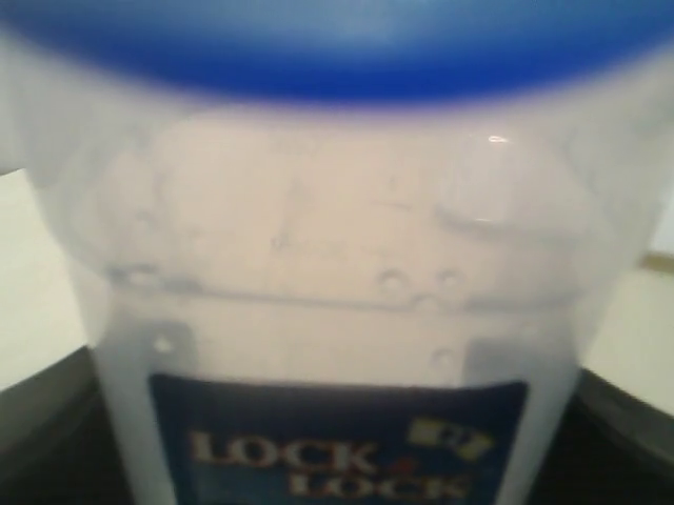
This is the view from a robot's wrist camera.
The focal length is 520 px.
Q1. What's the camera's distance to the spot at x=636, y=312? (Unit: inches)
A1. 9.5 inches

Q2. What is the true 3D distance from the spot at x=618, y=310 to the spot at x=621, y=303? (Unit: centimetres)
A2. 0.7 centimetres

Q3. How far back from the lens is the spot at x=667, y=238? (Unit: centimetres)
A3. 28.7 centimetres

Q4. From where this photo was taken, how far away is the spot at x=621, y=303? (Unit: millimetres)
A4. 248 millimetres

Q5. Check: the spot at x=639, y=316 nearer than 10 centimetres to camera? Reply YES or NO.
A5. NO

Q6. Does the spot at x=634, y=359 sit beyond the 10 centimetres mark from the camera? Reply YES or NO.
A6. YES

